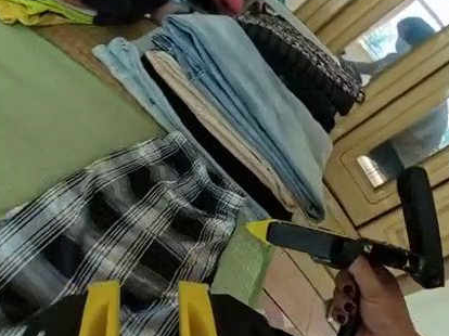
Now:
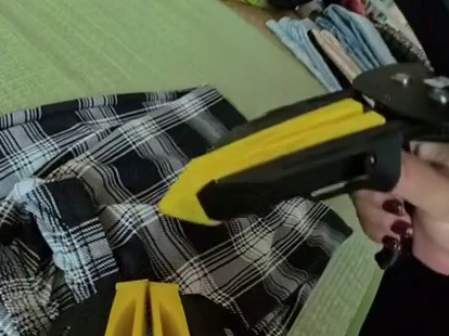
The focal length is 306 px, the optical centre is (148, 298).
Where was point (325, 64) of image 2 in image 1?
[164, 97]
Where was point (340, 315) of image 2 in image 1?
out of view
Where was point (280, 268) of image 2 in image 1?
out of view
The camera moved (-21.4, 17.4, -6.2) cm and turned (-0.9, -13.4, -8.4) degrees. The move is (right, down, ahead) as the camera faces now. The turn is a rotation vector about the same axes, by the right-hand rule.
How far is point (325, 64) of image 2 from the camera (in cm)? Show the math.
In image 1: (164, 97)
Lens distortion: too large to triangulate
Depth ≈ 46.8 cm
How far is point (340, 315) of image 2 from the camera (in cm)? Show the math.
In image 1: out of view, so can't triangulate
Depth ≈ 31.3 cm
